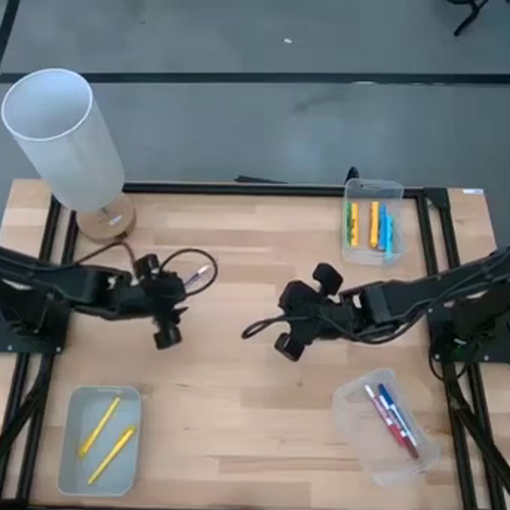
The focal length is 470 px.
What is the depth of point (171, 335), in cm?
88.3
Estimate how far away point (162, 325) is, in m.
0.90
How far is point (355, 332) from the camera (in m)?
0.72
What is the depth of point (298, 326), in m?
0.74
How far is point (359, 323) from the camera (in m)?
0.73
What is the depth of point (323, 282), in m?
0.86
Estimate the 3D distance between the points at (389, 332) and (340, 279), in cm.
18.8
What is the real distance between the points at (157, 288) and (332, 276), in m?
0.32
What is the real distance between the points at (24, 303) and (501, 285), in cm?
81.9
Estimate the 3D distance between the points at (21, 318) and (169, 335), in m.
0.29
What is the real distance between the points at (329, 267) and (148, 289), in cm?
33.1
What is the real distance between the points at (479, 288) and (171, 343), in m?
0.53
